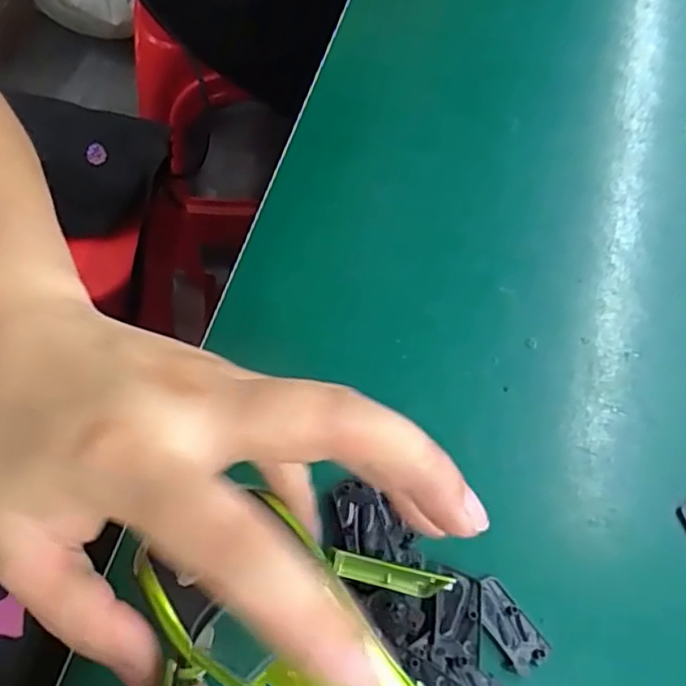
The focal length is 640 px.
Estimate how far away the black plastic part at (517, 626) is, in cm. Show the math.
Edges: (478, 582), (541, 663)
Physical span: about 3.8 cm
Apparent span = sqrt((541 - 478)^2 + (663 - 582)^2) = 103 px
Depth = focal length * physical span / apparent span = 640 * 3.8 / 103 = 23.6 cm
